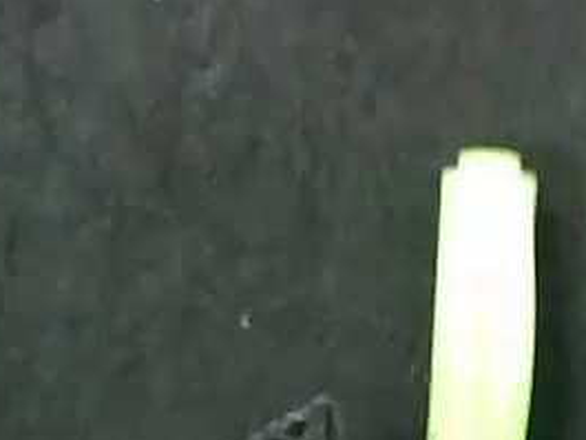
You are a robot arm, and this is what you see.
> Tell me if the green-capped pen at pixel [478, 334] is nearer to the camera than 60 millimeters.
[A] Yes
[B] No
[B] No
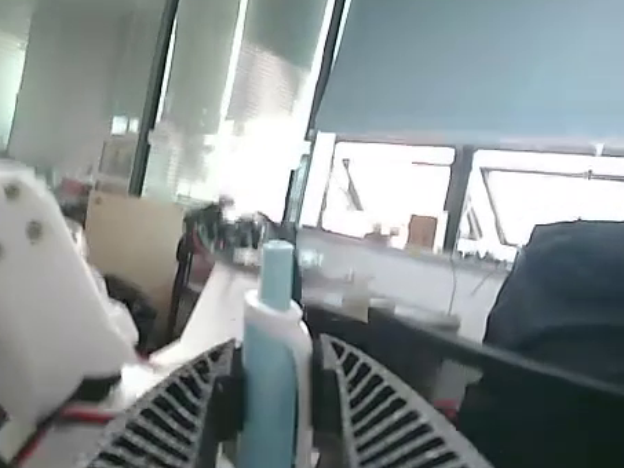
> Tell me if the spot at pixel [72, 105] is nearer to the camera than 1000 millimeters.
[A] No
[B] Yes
[A] No
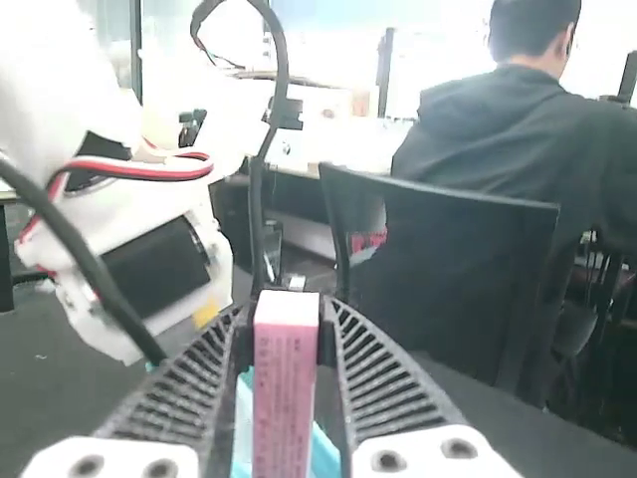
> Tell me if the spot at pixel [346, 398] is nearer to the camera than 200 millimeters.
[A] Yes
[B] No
[A] Yes
